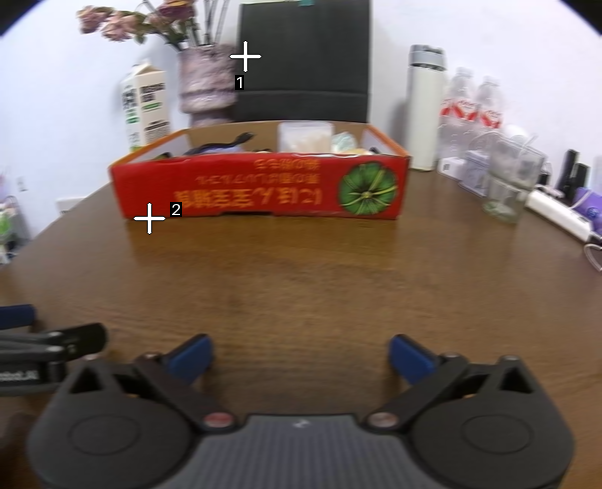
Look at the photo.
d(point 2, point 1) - 13.9 in
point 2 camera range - 11.2 in
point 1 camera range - 15.5 in
